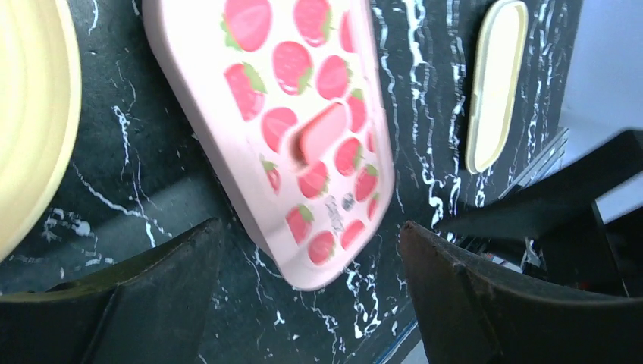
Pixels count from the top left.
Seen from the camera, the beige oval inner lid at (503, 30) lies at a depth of 33.9 centimetres.
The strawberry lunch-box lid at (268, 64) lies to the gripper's left.
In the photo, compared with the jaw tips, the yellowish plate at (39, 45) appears higher.
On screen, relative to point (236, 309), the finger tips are higher.
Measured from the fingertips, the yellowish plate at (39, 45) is 12.1 centimetres away.
